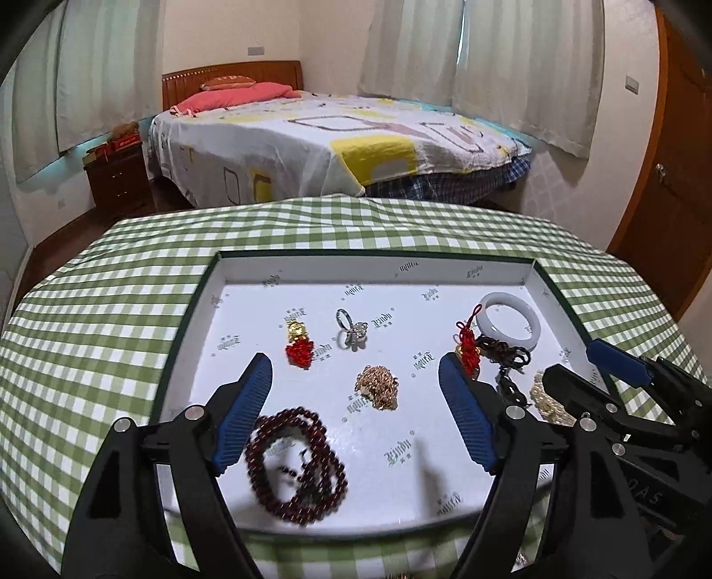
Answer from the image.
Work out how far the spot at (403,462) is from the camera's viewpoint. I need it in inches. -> 5.5 in.
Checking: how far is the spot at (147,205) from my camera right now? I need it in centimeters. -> 146.5 cm.
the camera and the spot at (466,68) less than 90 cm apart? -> No.
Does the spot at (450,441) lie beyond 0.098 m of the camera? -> Yes.
